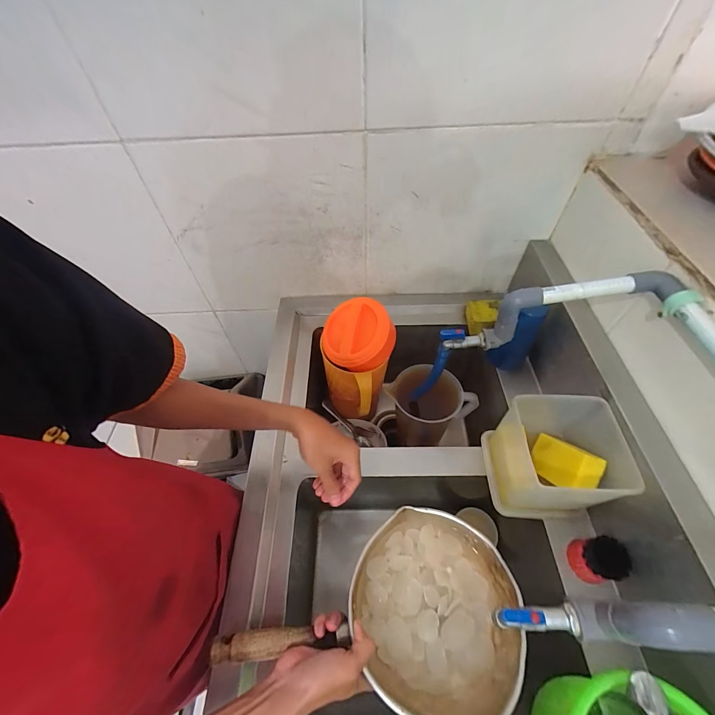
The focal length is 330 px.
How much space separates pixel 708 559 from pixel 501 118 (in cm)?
64.1

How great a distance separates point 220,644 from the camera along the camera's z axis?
36.1cm

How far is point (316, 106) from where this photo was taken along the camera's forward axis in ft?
1.58

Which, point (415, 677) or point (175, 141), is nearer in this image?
point (415, 677)

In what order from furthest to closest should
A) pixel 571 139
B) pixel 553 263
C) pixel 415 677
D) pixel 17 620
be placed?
pixel 553 263 → pixel 571 139 → pixel 415 677 → pixel 17 620

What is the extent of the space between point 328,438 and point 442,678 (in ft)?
0.99

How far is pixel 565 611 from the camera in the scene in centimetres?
30.3

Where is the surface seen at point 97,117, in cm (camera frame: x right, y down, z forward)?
(-39.3, -36.2, 49.6)

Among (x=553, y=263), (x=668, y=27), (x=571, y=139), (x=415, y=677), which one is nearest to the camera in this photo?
(x=415, y=677)

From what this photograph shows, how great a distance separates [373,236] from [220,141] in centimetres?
31.1

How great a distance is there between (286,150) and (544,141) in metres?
0.43

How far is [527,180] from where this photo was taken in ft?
1.96

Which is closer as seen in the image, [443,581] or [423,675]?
[423,675]

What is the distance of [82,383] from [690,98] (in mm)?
845

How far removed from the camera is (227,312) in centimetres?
84.7

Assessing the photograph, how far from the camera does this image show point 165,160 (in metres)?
0.54

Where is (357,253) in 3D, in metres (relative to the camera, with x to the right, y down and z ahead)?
(-0.001, -0.227, 0.716)

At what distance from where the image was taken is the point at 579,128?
525mm

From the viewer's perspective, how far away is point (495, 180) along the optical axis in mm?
595

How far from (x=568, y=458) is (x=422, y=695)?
14.15 inches

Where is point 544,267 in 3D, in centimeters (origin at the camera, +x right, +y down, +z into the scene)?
(41.1, -19.7, 72.3)

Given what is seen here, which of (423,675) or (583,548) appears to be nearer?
(423,675)

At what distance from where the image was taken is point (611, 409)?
1.574ft
